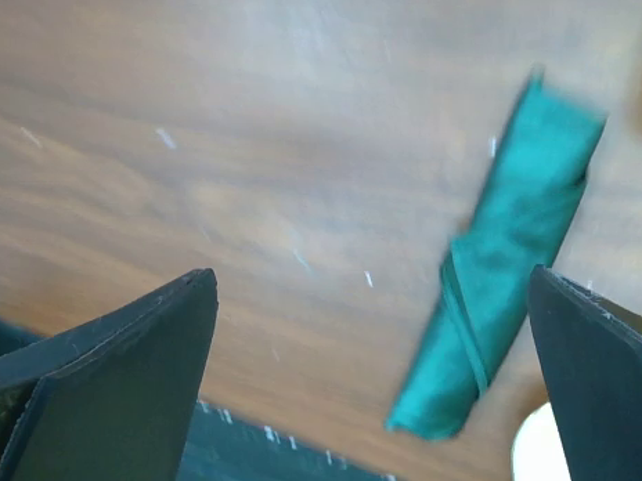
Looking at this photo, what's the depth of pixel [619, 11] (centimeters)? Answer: Around 33.7cm.
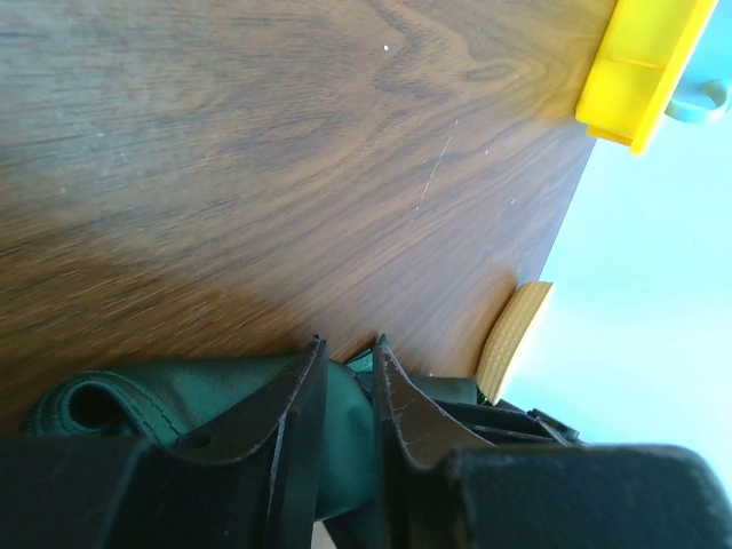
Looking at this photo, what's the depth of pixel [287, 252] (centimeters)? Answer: Around 12.0cm.
